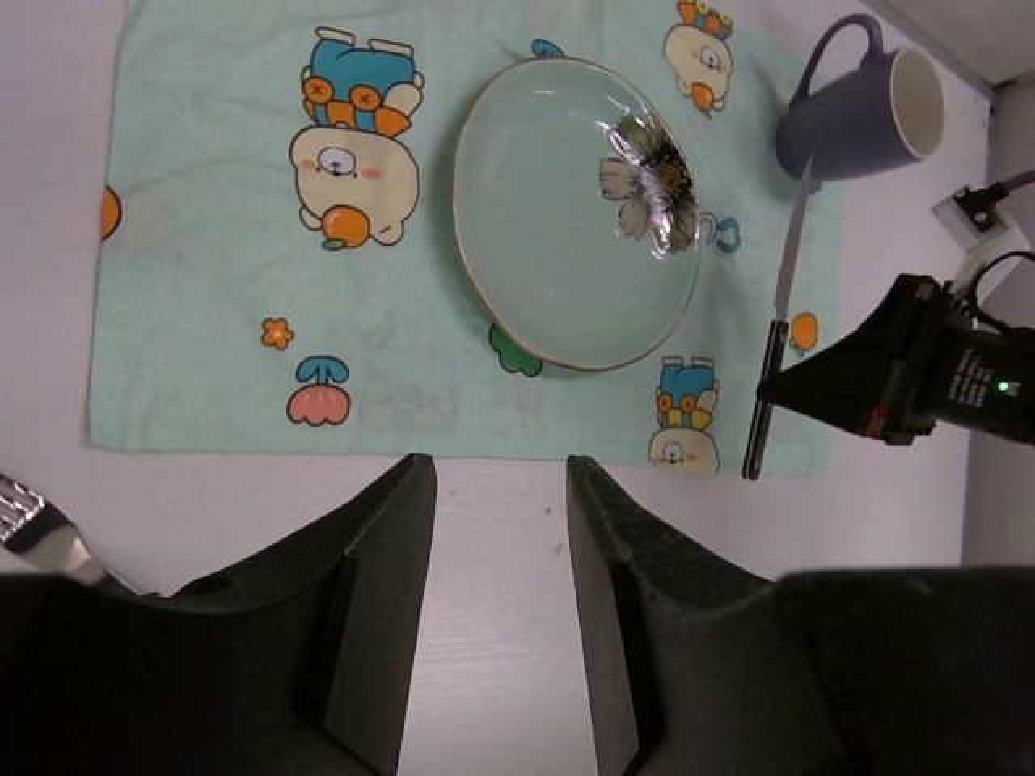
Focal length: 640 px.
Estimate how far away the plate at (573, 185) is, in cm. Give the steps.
True span ≈ 20.2 cm
Edge pixels: (565, 58), (585, 369)
Span in pixels = sqrt((585 - 565)^2 + (369 - 58)^2) = 312 px
Depth = focal length * true span / span in pixels = 640 * 20.2 / 312 = 41.4 cm
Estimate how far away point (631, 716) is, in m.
0.067
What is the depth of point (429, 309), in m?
0.367
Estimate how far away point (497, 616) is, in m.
0.395
